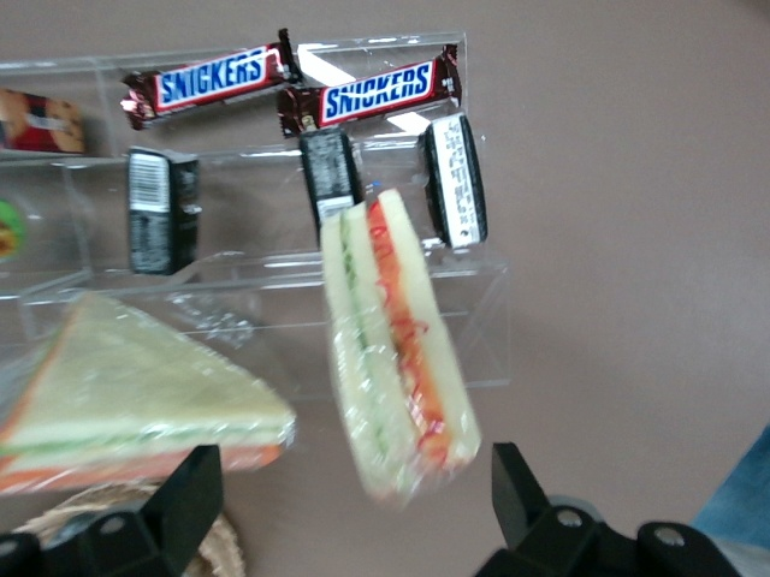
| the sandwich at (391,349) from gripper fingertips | 2.4 in. |
